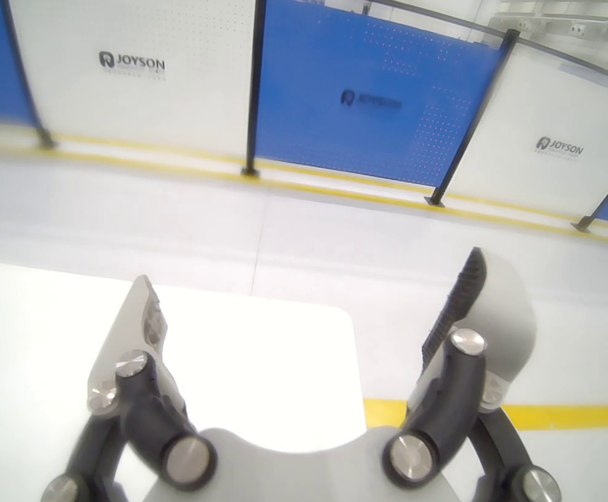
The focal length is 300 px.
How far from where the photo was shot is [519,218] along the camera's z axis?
225.3cm

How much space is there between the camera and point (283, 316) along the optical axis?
1.529 feet

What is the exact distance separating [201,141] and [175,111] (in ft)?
0.761

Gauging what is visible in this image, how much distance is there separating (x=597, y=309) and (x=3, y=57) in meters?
3.846

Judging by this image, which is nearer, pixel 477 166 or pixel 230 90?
pixel 230 90

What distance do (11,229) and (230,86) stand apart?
1.405 m

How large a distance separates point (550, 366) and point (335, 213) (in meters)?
1.360

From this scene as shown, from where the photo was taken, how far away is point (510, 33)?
1652mm

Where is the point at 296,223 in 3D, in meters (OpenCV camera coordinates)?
(-0.047, -0.162, 1.748)

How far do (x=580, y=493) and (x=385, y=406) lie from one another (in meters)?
0.748

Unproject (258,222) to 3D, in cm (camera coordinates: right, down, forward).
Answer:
(-26.2, -16.5, 170.8)

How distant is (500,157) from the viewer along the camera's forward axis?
6.977ft

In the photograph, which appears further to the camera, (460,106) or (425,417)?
(460,106)

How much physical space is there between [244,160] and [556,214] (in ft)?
8.705

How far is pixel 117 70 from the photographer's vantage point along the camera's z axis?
174.4cm

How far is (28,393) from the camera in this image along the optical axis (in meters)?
0.321

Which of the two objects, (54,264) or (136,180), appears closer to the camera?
(54,264)

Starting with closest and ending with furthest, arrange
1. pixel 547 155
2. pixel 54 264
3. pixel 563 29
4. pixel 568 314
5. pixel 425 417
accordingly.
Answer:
pixel 425 417, pixel 54 264, pixel 568 314, pixel 563 29, pixel 547 155

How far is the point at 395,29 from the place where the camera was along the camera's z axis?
63.98 inches

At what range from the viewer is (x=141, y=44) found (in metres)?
1.666

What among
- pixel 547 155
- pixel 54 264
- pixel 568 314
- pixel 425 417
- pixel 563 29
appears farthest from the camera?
pixel 547 155

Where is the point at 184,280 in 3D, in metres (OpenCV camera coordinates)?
(-0.538, 0.133, 1.326)

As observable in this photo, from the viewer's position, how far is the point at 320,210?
187.7cm
